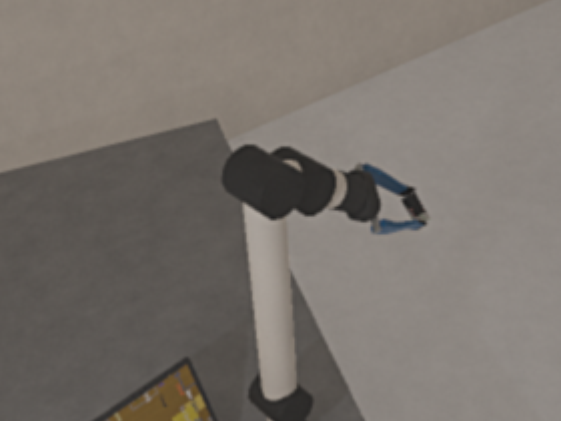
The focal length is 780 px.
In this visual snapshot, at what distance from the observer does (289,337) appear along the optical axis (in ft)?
3.746

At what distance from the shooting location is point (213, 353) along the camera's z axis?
1.520 meters

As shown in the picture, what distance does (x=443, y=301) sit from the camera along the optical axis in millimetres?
2749

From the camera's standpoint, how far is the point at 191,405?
1.242 metres

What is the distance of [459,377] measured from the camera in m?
2.472

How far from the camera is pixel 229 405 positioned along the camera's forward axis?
55.61 inches

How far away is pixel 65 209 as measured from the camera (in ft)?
6.441

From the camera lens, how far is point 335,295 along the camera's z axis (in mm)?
2825

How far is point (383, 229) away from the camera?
3.849 ft
